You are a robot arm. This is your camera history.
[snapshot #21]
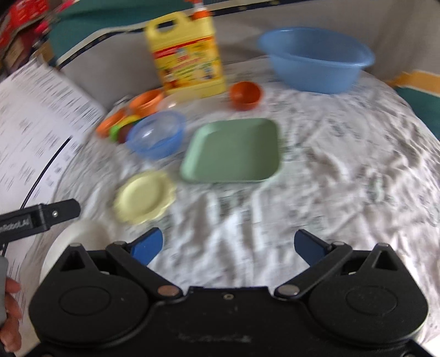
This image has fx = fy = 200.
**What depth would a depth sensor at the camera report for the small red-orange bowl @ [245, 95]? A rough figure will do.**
Somewhere near 384 mm.

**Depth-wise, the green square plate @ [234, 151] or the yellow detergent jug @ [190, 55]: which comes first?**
The green square plate, I think.

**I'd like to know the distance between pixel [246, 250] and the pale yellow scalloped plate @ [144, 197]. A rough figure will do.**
175 mm

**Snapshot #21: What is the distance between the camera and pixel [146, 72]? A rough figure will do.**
It's 547 mm away.

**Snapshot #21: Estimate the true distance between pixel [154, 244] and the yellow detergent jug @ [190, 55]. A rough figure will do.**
It comes to 412 mm.

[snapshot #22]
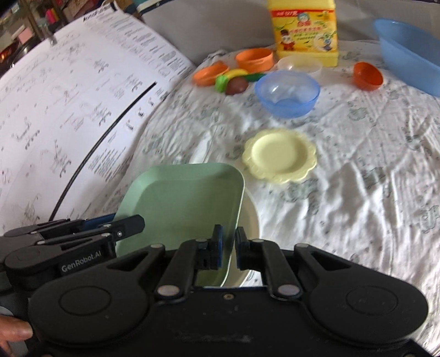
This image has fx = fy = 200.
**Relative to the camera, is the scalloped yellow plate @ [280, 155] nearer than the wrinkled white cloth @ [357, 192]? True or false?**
false

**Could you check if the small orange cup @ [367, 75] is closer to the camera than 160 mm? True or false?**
false

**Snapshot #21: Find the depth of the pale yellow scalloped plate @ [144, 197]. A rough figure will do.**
Its depth is about 293 mm.

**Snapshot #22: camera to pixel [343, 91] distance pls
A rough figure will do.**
The depth is 313 mm.

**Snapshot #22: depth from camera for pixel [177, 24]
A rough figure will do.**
Maybe 533 mm.

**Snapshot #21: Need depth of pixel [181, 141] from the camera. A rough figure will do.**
Estimated at 329 mm.

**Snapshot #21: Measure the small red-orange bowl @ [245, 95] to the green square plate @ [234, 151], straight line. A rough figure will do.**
Around 147 mm.

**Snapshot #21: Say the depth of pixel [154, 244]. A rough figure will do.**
111 mm or so.

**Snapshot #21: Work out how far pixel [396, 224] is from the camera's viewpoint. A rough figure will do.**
The camera is 177 mm from pixel [396, 224].

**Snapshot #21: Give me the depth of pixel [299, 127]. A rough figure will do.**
Roughly 320 mm from the viewpoint.

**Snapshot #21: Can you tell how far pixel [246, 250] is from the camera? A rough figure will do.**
Somewhere near 214 mm.

